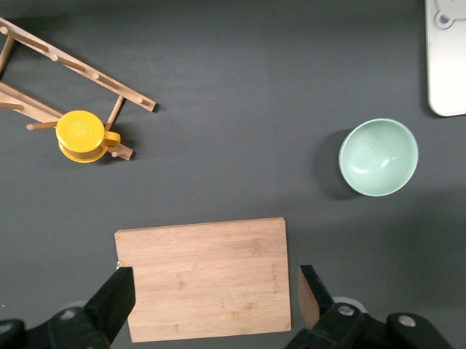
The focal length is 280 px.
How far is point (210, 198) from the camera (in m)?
0.549
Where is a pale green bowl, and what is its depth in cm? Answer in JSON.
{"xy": [379, 153], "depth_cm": 52.7}
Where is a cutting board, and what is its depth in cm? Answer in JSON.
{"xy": [211, 279], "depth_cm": 56.0}
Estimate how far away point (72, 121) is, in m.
0.424
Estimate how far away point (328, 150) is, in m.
0.536
